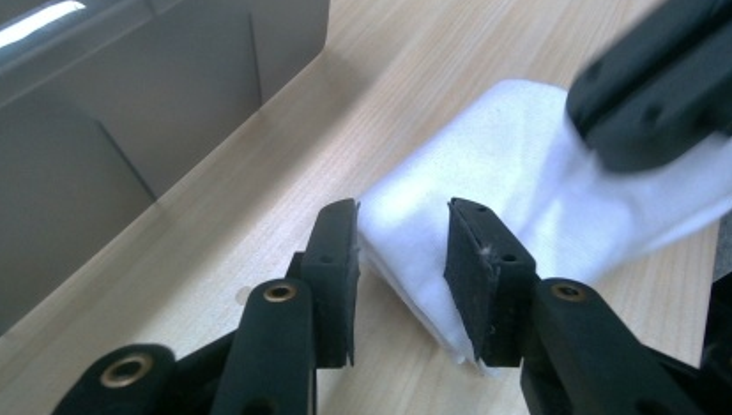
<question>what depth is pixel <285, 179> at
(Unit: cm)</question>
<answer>About 16 centimeters from the camera.</answer>
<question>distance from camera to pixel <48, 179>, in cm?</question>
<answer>It's 10 centimeters away.</answer>
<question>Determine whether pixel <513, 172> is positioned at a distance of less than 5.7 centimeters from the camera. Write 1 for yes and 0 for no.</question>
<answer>0</answer>
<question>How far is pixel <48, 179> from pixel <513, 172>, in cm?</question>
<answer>About 14 centimeters, straight-line.</answer>
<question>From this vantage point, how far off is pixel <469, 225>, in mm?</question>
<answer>88 millimeters from the camera.</answer>
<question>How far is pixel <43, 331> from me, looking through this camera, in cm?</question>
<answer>The depth is 12 centimeters.</answer>
